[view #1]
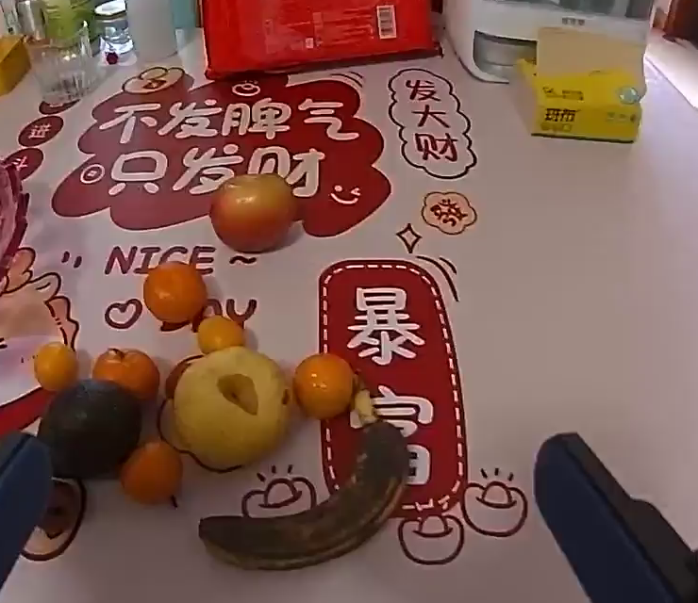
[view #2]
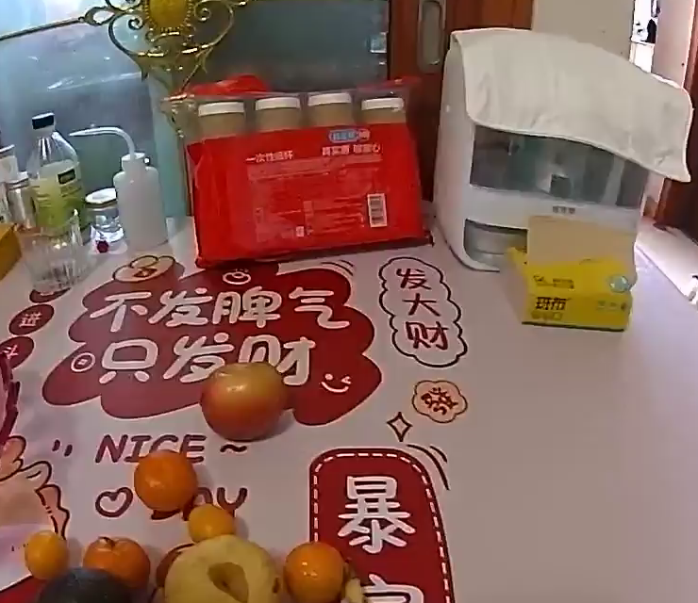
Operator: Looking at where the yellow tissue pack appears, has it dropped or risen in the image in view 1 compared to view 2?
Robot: Risen
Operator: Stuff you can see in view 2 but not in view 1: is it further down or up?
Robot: Up
